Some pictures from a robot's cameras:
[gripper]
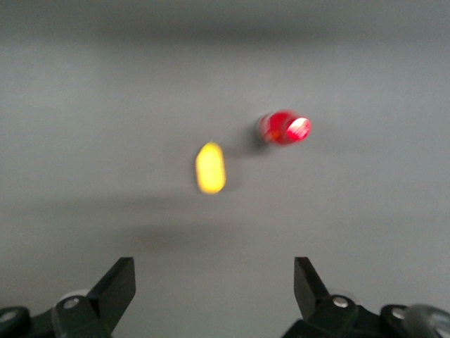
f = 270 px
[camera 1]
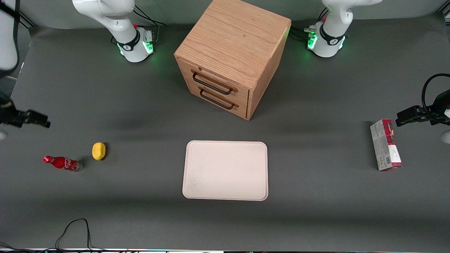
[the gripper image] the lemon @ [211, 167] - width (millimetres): 52
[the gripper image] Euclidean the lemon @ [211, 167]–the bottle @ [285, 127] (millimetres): 158
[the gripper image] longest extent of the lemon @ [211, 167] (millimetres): 91
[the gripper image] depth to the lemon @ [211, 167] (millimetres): 450
